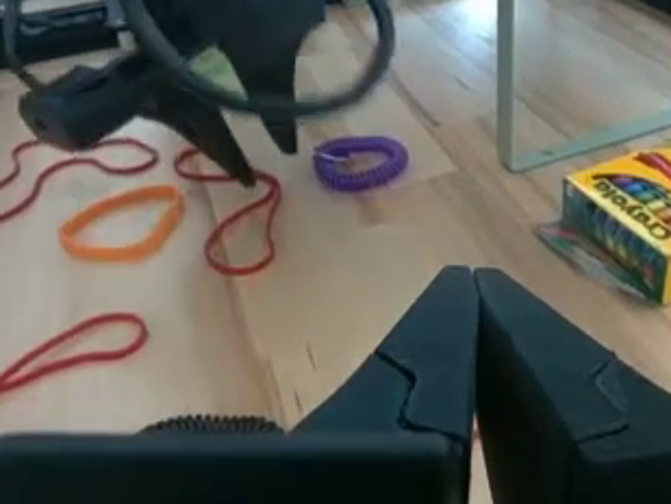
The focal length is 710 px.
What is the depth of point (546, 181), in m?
0.386
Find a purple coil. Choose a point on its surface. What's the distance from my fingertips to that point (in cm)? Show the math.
Where the fingertips would meet: at (483, 295), depth ≈ 10.9 cm
Purple coil: at (342, 148), depth ≈ 41.9 cm
Ahead = object depth − fingertip depth = 41.9 − 10.9 = 31.0 cm
Right of the fingertips ≈ -5.4 cm
Down from the fingertips ≈ -3.4 cm
Straight-line distance = √(ahead² + right² + down²) = √(31.0² + (-5.4)² + (-3.4)²) = 31.6 cm
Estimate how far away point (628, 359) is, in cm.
27.8
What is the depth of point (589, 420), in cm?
6.1
